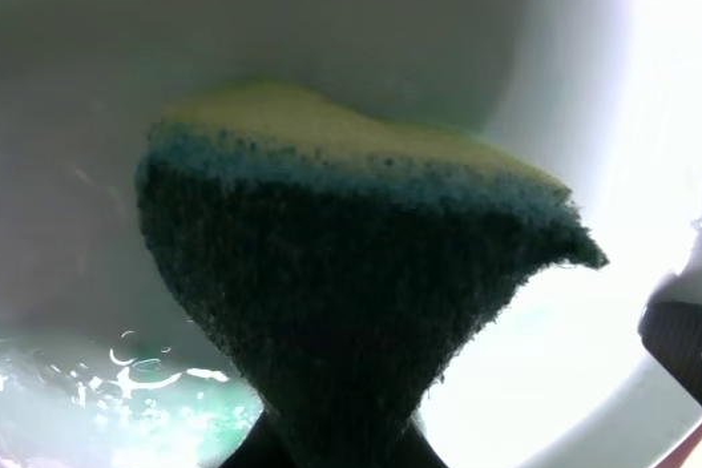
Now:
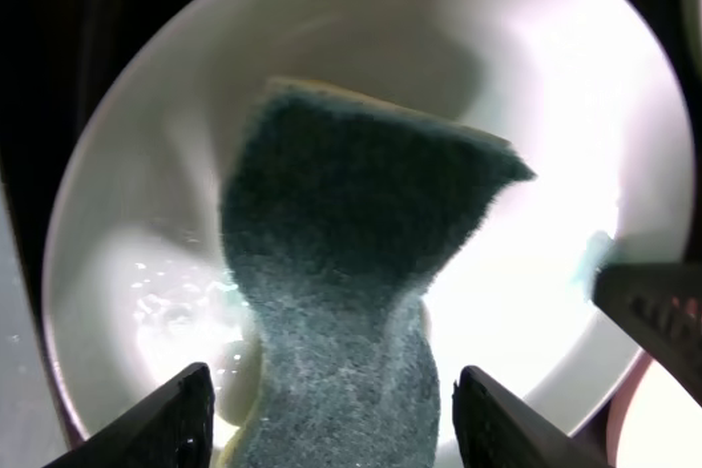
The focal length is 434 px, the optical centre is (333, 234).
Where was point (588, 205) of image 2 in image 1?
[661, 240]
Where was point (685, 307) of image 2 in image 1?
out of view
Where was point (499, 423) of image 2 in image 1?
on the gripper
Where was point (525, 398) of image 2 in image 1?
[544, 462]
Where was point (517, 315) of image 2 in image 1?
[547, 374]
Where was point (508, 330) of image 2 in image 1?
[533, 390]
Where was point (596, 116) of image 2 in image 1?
[699, 119]
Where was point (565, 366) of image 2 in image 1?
[597, 427]
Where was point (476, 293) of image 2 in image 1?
[499, 350]
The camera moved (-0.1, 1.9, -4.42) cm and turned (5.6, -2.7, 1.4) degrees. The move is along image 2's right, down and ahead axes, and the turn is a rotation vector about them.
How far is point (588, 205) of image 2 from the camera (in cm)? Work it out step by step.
In image 1: (661, 240)
Lens distortion: small
Corrected for the turn = (661, 240) rotated by (-5.6, 2.7, -1.4) degrees = (697, 275)
Disparity in x = 697 - 588 = 109 px
Pixels from centre = 697 - 333 = 364 px
Depth = (focal length · move right - pixels from centre · move ahead) / disparity = (434 · (-0.1) - 364 · (-4.42)) / 109 = (-43.4 - (-1608.88)) / 109 = 1565.48 / 109 = 14.4 cm
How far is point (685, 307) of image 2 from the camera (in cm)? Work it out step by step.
In image 1: out of view, so can't triangulate
Depth ≈ 14.4 cm
